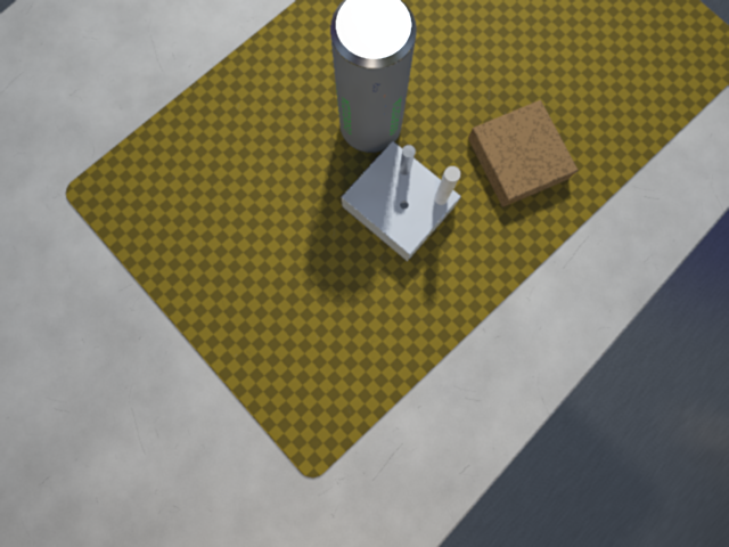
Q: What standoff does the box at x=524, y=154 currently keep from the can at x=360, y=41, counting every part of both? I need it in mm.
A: 58 millimetres
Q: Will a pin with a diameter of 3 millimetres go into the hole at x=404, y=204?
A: yes
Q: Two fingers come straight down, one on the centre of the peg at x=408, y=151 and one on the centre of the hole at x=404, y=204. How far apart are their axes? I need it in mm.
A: 30 millimetres
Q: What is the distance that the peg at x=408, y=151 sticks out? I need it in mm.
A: 35 millimetres
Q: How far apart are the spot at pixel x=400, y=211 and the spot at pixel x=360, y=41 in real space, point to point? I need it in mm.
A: 135 millimetres
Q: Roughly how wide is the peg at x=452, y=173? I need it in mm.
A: 11 millimetres
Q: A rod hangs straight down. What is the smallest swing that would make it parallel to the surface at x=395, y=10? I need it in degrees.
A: 90°
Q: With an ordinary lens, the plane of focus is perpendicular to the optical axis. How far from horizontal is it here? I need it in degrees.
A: 10°
